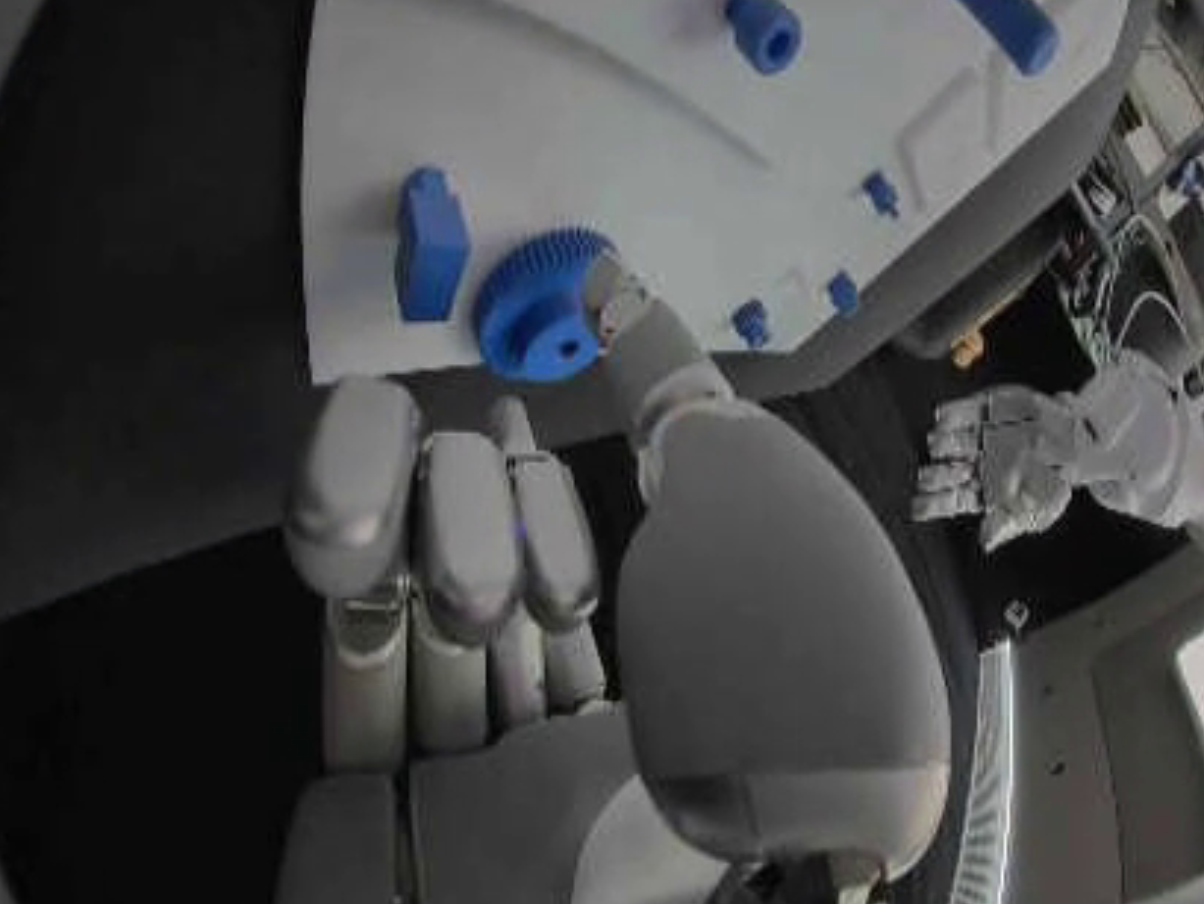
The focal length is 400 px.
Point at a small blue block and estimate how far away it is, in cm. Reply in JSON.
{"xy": [434, 248], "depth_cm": 7.4}
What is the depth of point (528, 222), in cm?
11.4
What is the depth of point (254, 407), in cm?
12.6
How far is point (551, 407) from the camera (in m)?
0.247
